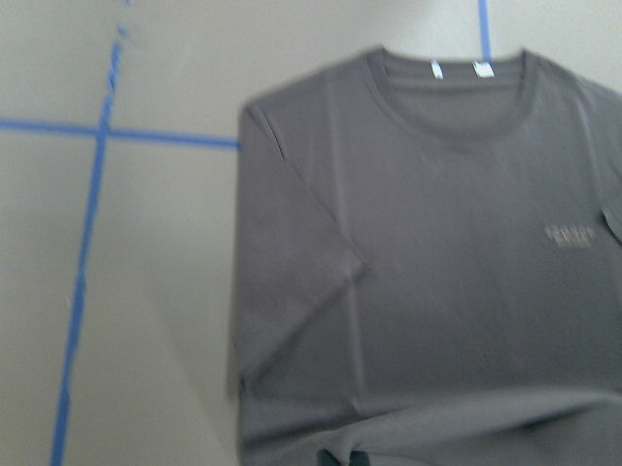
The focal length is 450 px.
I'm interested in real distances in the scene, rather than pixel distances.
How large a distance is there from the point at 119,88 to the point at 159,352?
0.864 ft

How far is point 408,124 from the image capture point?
1.580 feet

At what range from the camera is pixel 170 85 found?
46.0cm

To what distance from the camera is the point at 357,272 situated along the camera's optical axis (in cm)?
43.9

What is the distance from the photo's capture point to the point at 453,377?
42.8 cm

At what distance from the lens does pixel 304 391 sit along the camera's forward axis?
1.344 feet

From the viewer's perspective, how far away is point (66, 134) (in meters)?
0.44

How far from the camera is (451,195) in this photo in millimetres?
468

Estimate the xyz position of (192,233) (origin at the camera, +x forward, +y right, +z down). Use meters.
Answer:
(0.430, -0.113, -0.002)

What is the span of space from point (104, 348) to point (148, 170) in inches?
6.66

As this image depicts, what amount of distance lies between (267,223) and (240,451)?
0.676ft

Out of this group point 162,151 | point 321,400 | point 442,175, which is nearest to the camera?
point 321,400

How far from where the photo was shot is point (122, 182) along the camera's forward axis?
1.420 ft

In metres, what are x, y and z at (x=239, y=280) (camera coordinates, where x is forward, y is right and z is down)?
(0.425, -0.068, 0.042)

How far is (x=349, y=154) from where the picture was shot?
466 mm

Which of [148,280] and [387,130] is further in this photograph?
[387,130]

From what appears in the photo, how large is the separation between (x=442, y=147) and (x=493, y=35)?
160mm

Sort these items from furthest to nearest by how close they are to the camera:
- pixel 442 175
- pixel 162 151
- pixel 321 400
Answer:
pixel 442 175
pixel 162 151
pixel 321 400

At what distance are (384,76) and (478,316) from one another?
270 mm

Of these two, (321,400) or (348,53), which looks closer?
(321,400)

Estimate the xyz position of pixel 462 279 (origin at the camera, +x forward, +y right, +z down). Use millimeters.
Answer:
(451, 150, 43)

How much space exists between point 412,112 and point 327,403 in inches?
12.19

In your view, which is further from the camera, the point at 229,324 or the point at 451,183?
the point at 451,183
